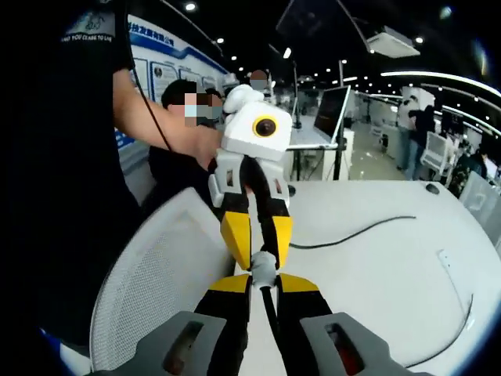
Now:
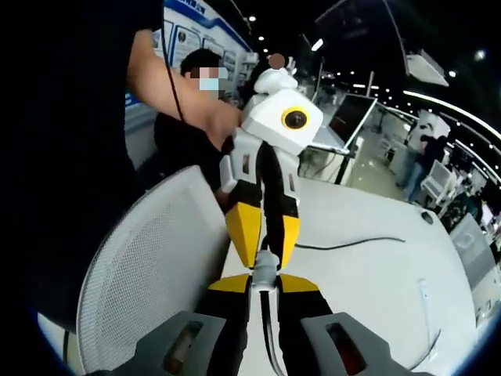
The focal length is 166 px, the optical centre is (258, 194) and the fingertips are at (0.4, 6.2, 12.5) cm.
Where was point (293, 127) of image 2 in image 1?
[266, 135]
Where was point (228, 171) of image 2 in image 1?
[214, 187]
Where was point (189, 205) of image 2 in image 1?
[190, 225]
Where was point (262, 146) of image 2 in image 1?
[245, 160]
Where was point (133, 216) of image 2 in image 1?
[137, 240]
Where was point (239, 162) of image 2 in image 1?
[223, 177]
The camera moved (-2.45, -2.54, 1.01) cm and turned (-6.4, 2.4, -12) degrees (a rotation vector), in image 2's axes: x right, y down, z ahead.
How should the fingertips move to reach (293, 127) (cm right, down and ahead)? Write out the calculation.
Match in image 1: (266, 135)
Lens distortion: too large to triangulate
Depth ≈ 14.6 cm
Right of the camera ≈ 3.4 cm
Down from the camera ≈ -6.4 cm
Offset = (right, down, depth) − fingertips = (3.4, -6.4, 14.6) − (0.4, 6.2, 12.5) = (3.0, -12.6, 2.1) cm
Is that point where the fingertips would close? no
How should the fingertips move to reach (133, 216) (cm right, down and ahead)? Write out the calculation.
Match in image 1: (137, 240)
Lens distortion: significant, but it mostly cancels in the depth
With the camera's turn undone = (137, 240) rotated by (6.4, -2.4, 12) degrees = (123, 195)
Shift in y = 195 − 216 = -21 px
Pixels from centre = 195 − 194 = 1 px
Depth = (focal length × move down − pixels from centre × move ahead) / shift = (166 × (-2.54) − 1 × 1.01) / (-21) = (-421.64 − 1.01) / (-21) = -422.65 / (-21) = 20.1 cm
Right of the camera ≈ -19.1 cm
Down from the camera ≈ 3.4 cm
Offset = (right, down, depth) − fingertips = (-19.1, 3.4, 20.1) − (0.4, 6.2, 12.5) = (-19.5, -2.8, 7.6) cm
Is that point where the fingertips would close? no
